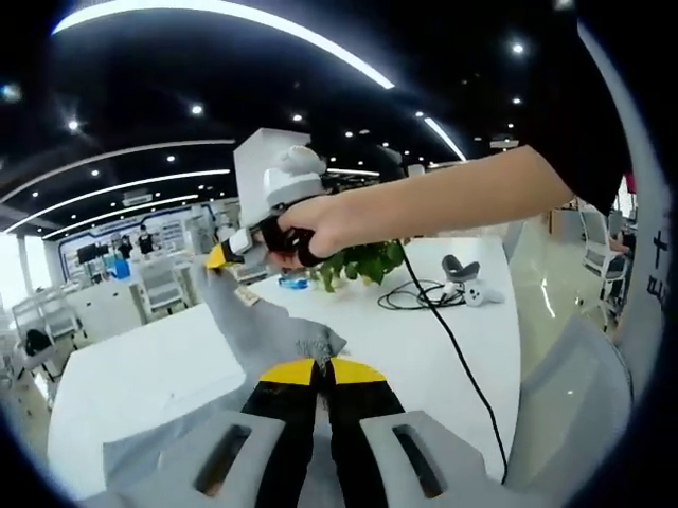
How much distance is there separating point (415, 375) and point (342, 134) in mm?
4818

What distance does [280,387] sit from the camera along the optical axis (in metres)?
0.080

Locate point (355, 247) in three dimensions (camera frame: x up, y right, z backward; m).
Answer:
(0.037, 0.080, -0.769)

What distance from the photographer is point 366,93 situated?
2914mm

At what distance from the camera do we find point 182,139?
2.802 meters

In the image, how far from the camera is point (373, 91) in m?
2.869

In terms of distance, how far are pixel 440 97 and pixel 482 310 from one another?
13.633 ft

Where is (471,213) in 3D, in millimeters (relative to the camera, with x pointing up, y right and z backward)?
(38, 119, -162)

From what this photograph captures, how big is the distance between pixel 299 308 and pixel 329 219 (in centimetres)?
62.6

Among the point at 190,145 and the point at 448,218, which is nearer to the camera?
the point at 448,218

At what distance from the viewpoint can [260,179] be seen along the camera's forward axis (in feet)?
11.069

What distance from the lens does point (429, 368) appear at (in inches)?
15.32

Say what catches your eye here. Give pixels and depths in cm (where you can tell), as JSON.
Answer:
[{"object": "grey towel", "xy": [270, 333]}, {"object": "black cable", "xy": [446, 328]}, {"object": "white table", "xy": [138, 370]}, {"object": "white controller", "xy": [471, 286], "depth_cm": 61.0}, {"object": "green plant", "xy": [355, 265], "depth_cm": 76.6}]

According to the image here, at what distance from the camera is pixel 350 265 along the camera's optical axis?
0.766m

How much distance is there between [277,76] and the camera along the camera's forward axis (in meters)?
2.211

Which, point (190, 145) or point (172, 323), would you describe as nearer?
point (172, 323)

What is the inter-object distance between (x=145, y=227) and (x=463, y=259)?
668.2cm

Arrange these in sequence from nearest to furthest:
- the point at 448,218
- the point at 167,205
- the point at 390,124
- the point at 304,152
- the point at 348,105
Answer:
the point at 448,218
the point at 304,152
the point at 348,105
the point at 390,124
the point at 167,205
